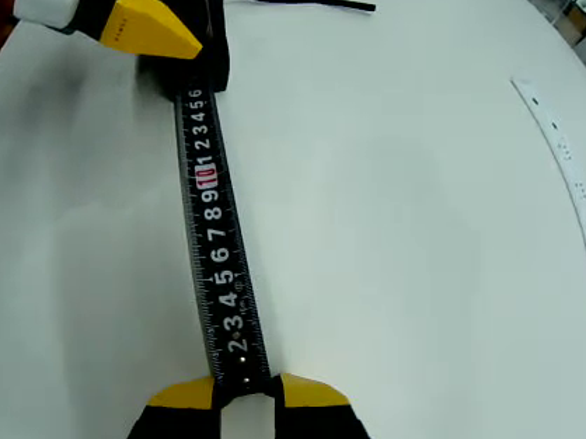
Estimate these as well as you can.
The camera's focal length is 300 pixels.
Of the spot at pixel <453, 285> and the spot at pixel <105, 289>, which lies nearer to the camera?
the spot at pixel <105, 289>
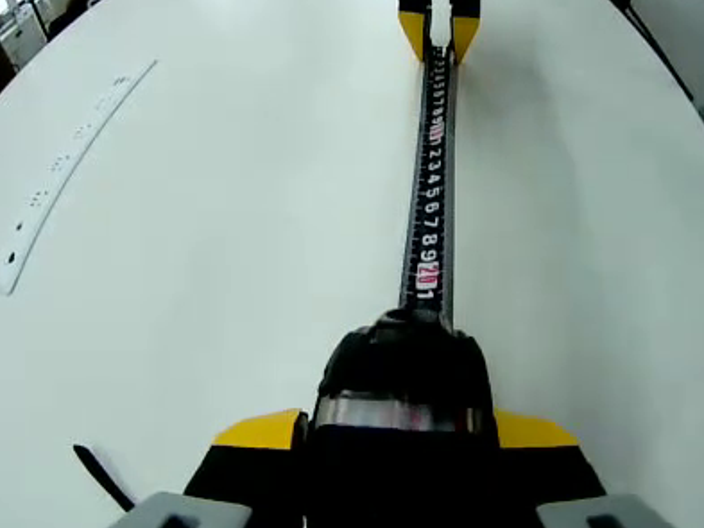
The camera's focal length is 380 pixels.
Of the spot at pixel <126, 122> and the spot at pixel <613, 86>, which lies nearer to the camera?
the spot at pixel <613, 86>
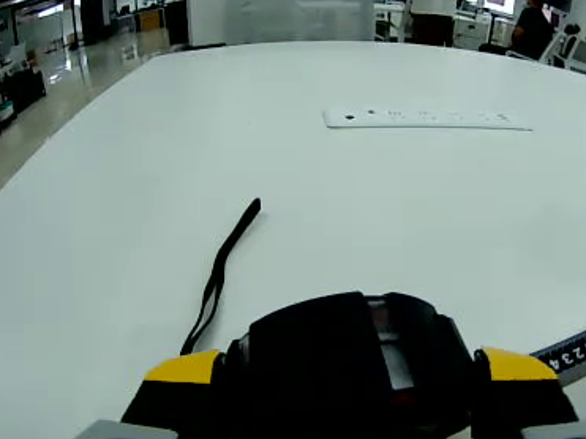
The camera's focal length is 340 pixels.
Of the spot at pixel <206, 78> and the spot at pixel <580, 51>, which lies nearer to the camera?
the spot at pixel <206, 78>
